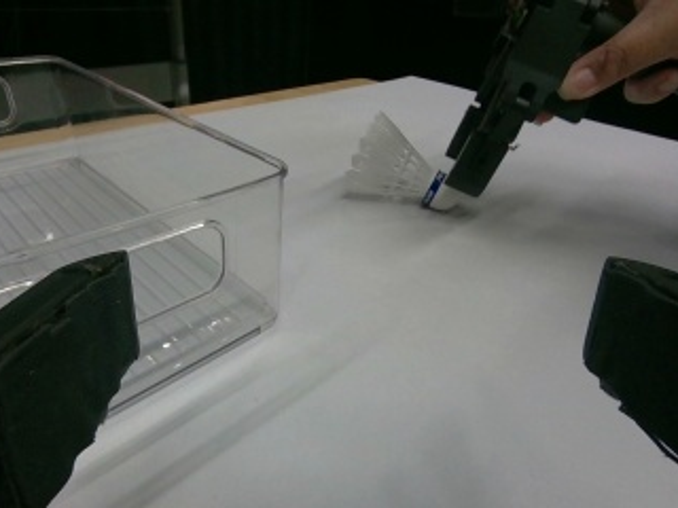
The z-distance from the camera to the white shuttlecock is 33.1cm.
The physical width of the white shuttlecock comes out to 5.7cm.
